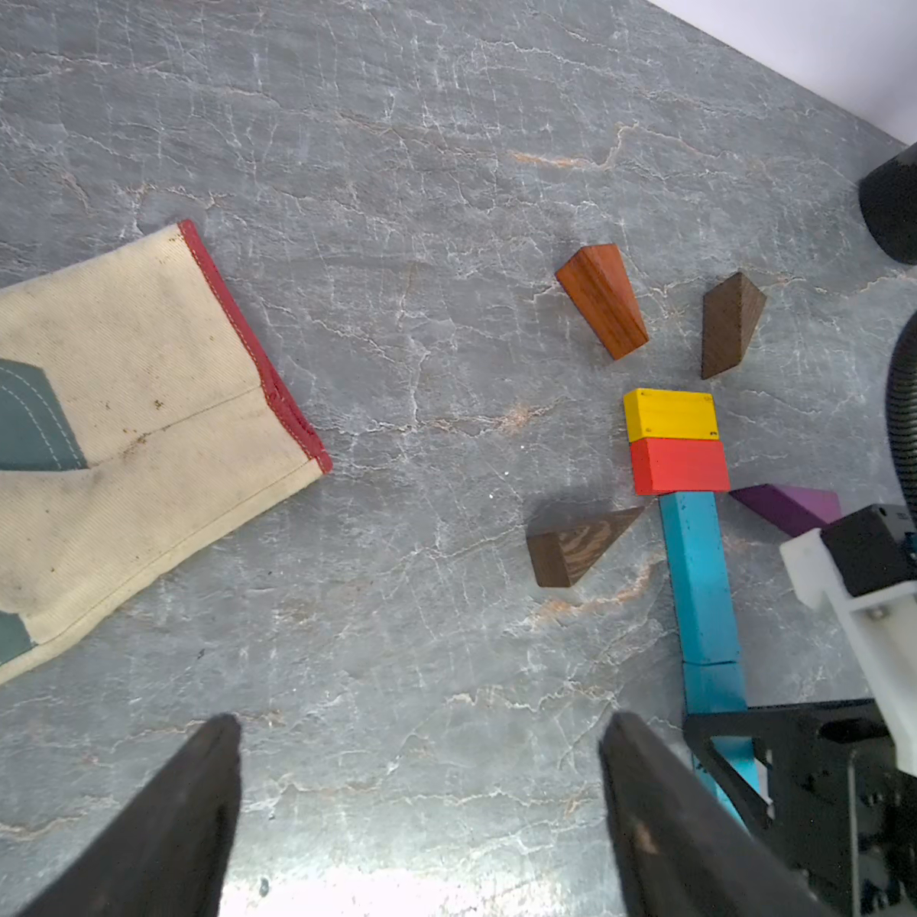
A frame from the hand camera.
Check the distance from my fingertips to the flat block pinwheel @ 678,464. -> 267 millimetres.
